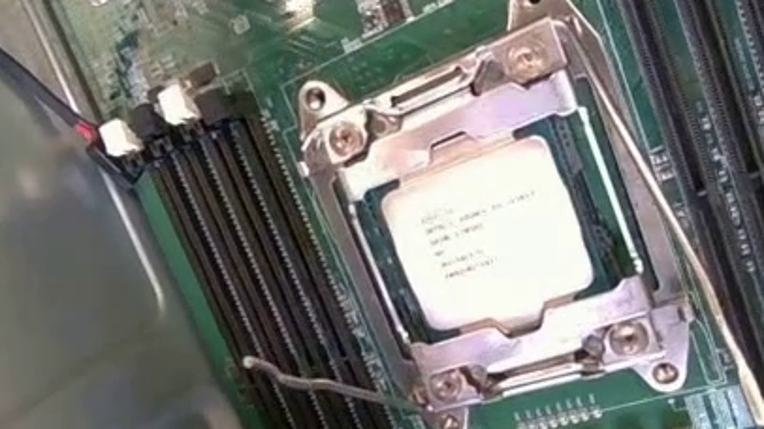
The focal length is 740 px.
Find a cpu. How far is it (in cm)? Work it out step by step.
Pixel: (490, 241)
Opposite edges: (406, 274), (570, 203)
Size in pixels = √((570 − 406)² + (274 − 203)²) = 179 px
Physical size ≈ 4.2 cm
Distance from the camera = focal length × physical size ÷ size in pixels = 740 × 4.2 ÷ 179 = 17.4 cm
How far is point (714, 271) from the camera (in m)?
0.17
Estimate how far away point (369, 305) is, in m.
0.20
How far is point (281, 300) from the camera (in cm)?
21.0
